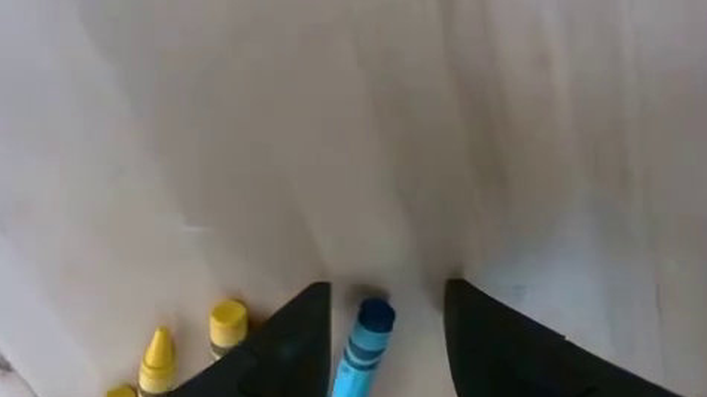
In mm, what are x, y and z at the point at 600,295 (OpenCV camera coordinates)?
(52, 20, 100)

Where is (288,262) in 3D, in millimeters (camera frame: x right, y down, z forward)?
(-14, 14, 102)

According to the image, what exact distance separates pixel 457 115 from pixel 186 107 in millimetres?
49

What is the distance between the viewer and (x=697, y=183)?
0.09m

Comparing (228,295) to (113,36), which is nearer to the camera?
(113,36)

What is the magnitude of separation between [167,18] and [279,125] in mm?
26

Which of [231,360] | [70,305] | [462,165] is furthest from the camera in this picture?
[70,305]

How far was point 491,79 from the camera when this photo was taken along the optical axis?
83 mm

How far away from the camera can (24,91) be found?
89 millimetres

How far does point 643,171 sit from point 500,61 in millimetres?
34

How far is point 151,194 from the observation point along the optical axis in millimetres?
97

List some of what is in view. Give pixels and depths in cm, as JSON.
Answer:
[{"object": "pale wooden tabletop", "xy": [539, 130], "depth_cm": 8.6}, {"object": "slim blue paper-wrapped crayon", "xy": [359, 375], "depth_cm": 10.7}]

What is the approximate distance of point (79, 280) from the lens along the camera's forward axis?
10.8cm

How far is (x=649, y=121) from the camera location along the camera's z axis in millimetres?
84

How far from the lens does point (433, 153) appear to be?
0.09 metres

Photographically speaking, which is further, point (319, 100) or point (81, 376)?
point (81, 376)

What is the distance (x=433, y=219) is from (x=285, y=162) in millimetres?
31

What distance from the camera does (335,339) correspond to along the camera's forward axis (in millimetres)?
110
